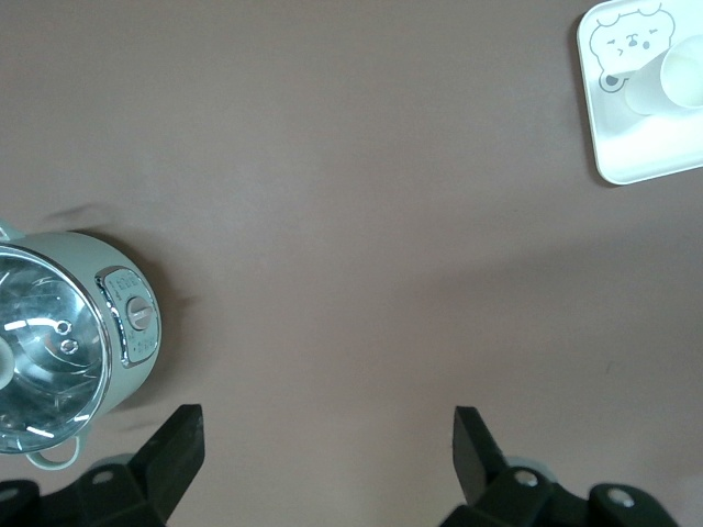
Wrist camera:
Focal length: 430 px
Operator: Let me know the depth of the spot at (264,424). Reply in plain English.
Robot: The estimated depth of the spot at (264,424) from the camera is 613 mm.
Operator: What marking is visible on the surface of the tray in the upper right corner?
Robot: A line-drawn cartoon animal
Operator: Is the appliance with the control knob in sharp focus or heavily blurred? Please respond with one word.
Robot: Sharp
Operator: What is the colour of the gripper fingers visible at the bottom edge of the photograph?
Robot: Black
